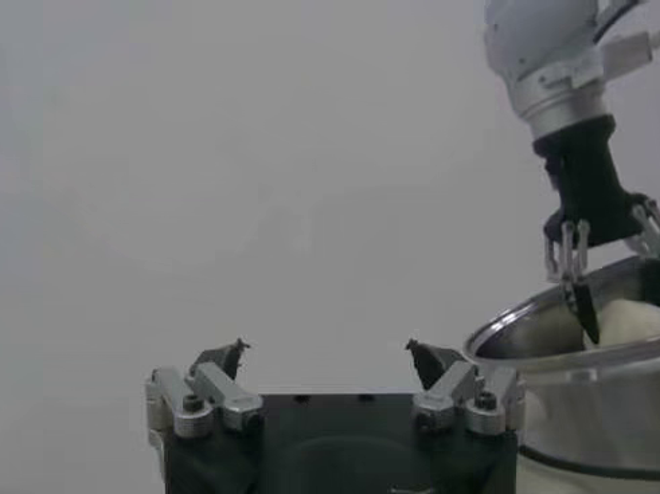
The extra depth of the surface at x=542, y=181 over the surface at x=557, y=219 is 306 mm.
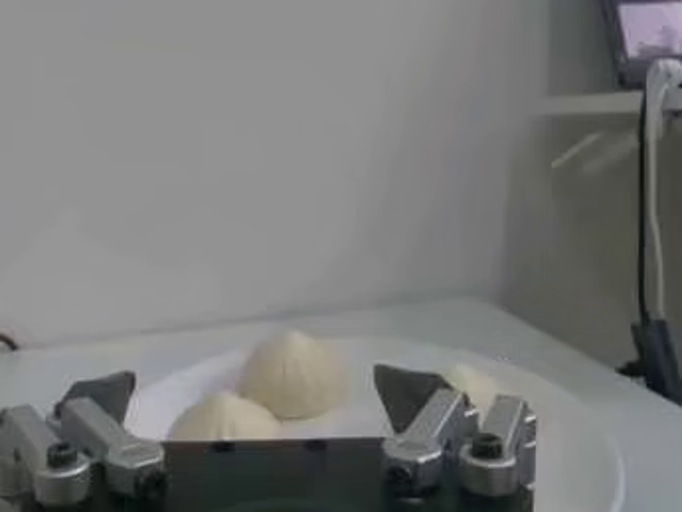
The extra depth of the surface at x=26, y=84 over the surface at x=562, y=394 is 123 mm.
